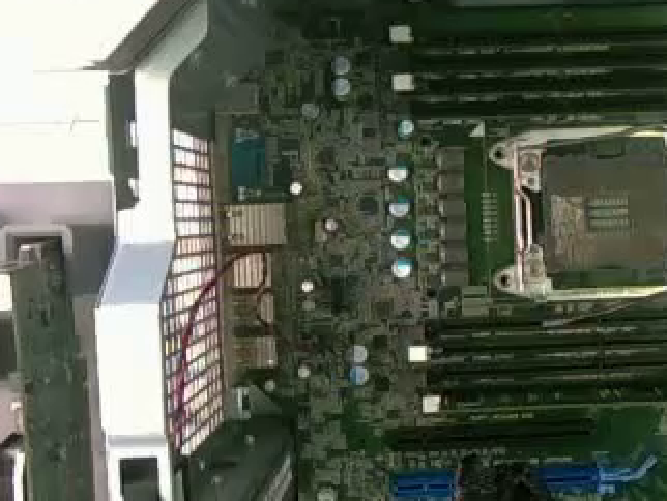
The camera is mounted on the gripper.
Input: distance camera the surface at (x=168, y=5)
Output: 22.3 cm
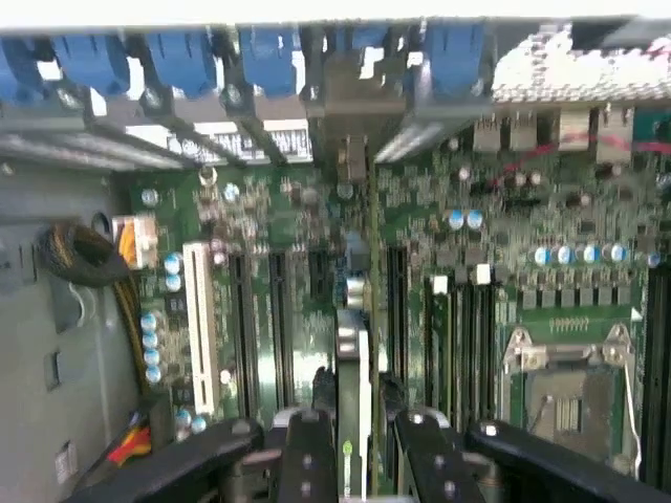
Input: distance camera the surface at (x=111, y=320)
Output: 20.3 cm
